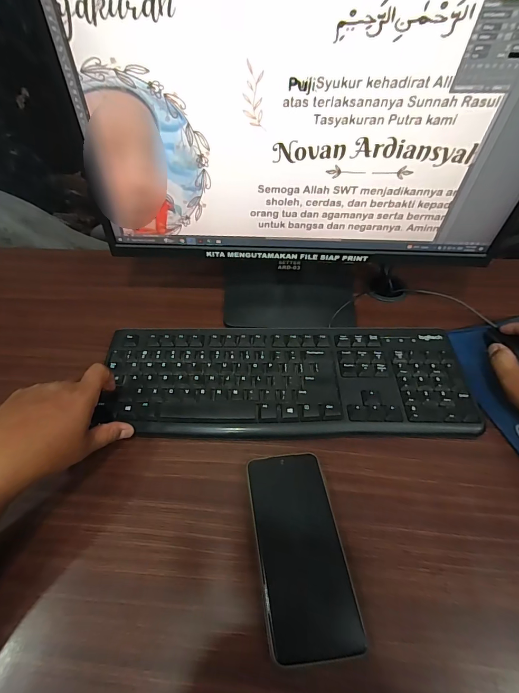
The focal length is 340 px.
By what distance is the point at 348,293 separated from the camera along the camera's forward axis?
0.50m

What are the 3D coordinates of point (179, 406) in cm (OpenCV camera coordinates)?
(-9.4, 7.0, 38.2)

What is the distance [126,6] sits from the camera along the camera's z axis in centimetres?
28.7

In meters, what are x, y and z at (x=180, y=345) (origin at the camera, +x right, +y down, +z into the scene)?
(-0.106, 0.000, 0.438)

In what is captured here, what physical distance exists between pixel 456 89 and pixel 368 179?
98 mm

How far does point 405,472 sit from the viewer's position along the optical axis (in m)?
0.37

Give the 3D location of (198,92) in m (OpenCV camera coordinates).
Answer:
(-0.061, -0.244, 0.333)

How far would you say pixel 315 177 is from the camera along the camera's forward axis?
1.294ft

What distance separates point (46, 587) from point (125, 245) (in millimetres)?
397

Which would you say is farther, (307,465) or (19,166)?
(19,166)

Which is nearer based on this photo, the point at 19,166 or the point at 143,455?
the point at 143,455

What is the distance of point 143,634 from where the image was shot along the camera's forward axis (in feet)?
0.88

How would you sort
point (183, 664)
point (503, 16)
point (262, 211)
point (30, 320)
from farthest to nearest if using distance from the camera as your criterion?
point (30, 320), point (262, 211), point (503, 16), point (183, 664)

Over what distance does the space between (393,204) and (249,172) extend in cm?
17.1

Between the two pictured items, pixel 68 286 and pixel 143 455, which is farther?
pixel 68 286

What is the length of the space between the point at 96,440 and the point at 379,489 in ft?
0.95

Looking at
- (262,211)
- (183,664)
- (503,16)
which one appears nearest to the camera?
(183,664)

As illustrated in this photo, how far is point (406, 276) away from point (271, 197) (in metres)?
0.26

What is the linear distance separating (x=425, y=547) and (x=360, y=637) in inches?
3.99

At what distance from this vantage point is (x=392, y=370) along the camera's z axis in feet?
1.40

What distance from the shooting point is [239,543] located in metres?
0.31

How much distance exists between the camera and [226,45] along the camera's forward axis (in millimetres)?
308

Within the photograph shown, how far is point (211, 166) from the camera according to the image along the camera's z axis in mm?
384
